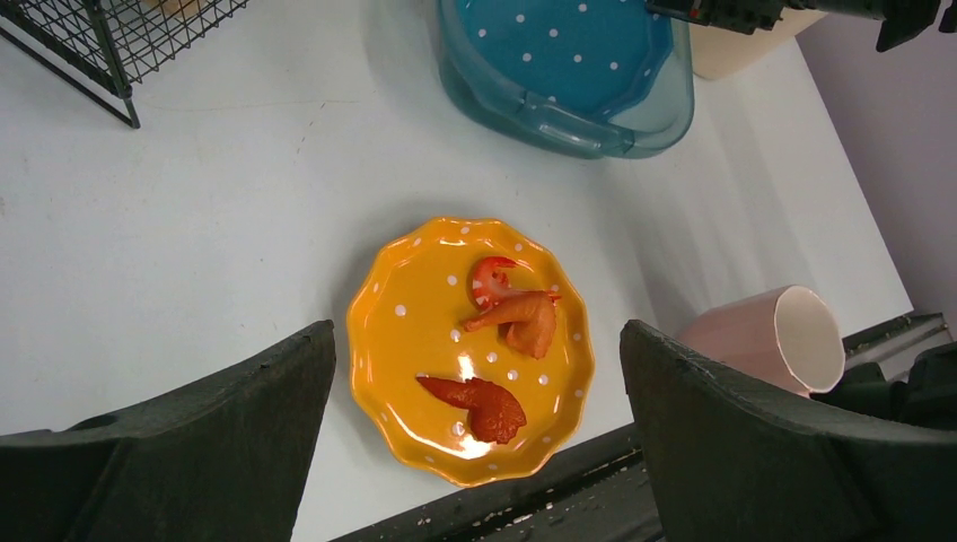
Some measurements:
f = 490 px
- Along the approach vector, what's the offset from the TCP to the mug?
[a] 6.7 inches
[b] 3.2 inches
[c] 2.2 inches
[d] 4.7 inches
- d
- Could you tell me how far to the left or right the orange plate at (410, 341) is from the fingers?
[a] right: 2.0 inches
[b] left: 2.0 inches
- b
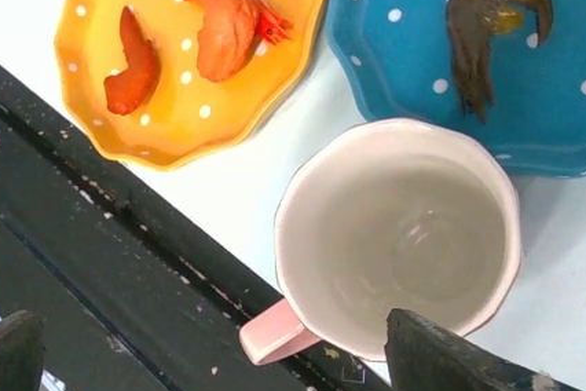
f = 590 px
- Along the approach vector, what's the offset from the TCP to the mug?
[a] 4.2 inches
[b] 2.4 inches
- a
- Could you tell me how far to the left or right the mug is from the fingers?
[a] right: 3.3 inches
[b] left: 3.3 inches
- a
